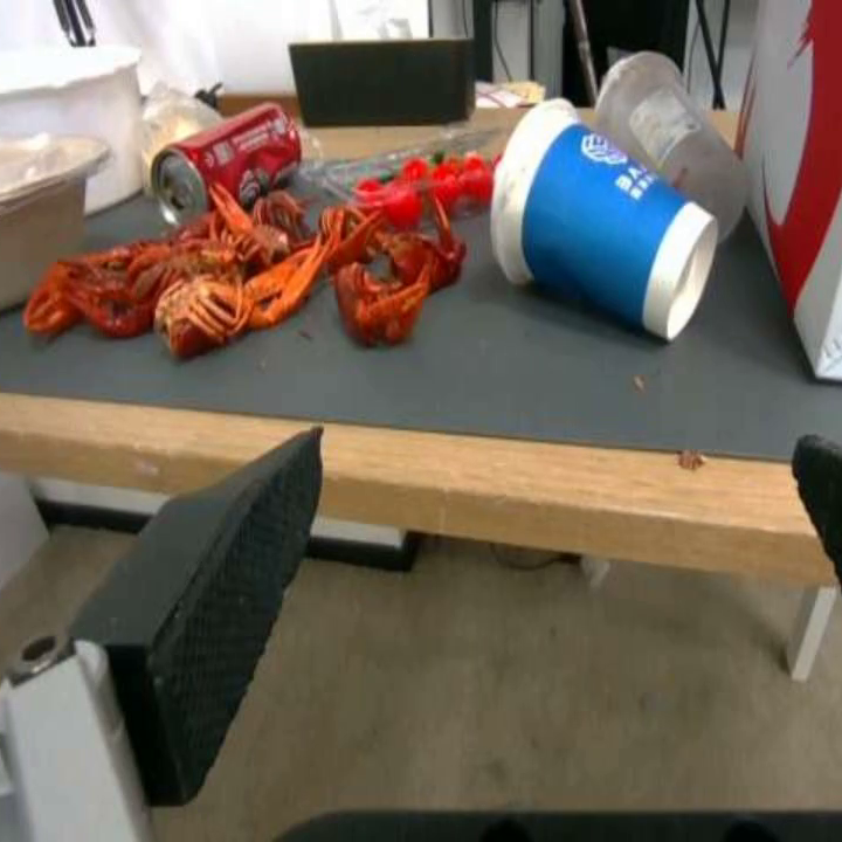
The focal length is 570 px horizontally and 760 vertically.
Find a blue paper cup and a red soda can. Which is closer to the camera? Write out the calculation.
Blue paper cup: at (586, 223), depth ≈ 32.2 cm
Red soda can: at (247, 153), depth ≈ 50.3 cm
Depths: 32.2 < 50.3
Closer: blue paper cup
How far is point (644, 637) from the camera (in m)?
1.162
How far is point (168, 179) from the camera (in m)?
0.469
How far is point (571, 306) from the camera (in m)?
0.371
